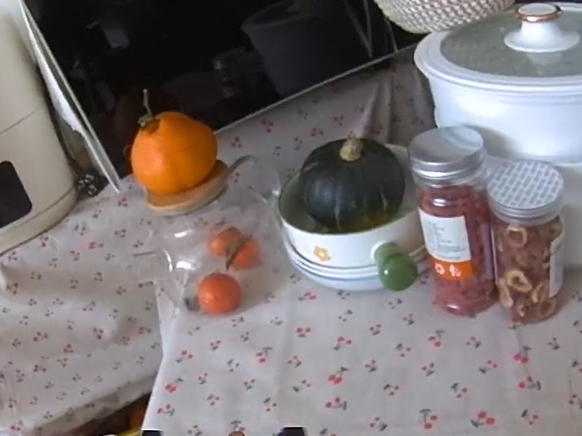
1. For the log: distance between the microwave seen at (226,3) and the white electric pot seen at (567,84) in inches? Number only.
14.8
2. Does a 2 inches opening suffice to grasp the squash seen at (174,147) across its width?
no
3. In this picture, how far from the camera is the microwave in inches? Number only.
20.8
